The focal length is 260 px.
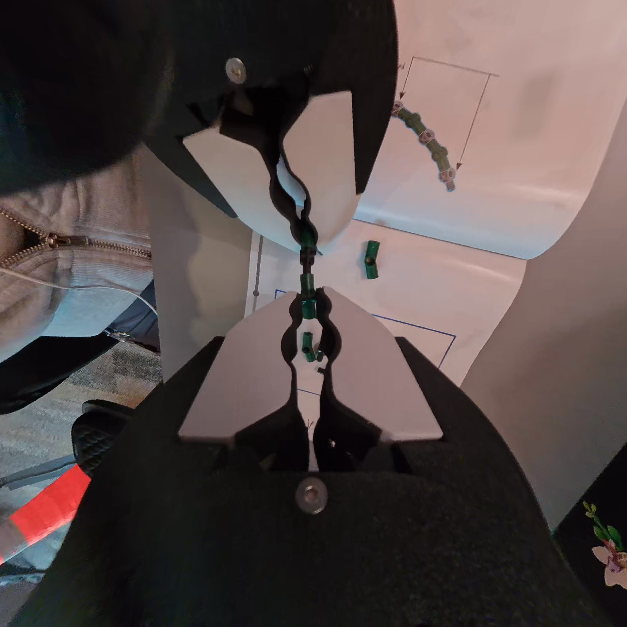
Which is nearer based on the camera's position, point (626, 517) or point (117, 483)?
point (117, 483)

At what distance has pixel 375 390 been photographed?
75 millimetres

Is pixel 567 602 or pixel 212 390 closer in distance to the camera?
pixel 567 602

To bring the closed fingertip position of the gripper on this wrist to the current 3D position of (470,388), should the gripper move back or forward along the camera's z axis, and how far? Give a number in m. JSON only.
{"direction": "forward", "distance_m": 0.059}

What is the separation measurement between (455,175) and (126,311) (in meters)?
0.356

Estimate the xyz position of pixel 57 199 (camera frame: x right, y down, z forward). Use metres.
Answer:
(-0.177, -0.079, 0.183)

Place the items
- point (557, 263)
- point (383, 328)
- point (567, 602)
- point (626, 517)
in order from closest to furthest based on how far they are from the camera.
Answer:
point (567, 602) < point (383, 328) < point (557, 263) < point (626, 517)

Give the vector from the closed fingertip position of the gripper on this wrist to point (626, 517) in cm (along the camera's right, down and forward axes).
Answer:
(22.4, 15.5, 4.3)

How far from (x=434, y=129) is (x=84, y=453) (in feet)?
1.803

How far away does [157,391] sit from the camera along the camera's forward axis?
74 millimetres

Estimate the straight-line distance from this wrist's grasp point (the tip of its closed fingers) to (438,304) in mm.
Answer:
97

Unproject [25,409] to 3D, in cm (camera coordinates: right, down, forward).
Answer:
(-150.3, 49.9, 137.5)

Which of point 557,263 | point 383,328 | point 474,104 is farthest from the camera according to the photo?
point 557,263

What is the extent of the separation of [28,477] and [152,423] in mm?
2390

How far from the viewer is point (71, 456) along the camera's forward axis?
145.2 cm

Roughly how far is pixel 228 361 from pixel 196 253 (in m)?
0.142

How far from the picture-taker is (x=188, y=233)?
7.59 inches

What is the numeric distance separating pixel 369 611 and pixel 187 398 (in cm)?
5.8

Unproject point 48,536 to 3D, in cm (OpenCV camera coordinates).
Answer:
(-183.6, 154.6, 182.5)

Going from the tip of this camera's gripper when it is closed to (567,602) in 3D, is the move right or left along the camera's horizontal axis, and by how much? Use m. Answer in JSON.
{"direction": "right", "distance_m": 0.041}

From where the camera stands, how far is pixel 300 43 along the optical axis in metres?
0.070

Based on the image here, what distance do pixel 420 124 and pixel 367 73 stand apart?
8.8cm

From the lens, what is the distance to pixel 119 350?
3.792ft

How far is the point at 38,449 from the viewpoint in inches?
58.69

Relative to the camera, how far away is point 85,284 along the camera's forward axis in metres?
0.231

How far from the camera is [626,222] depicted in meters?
0.150

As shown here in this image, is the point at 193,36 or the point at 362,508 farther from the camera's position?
the point at 193,36
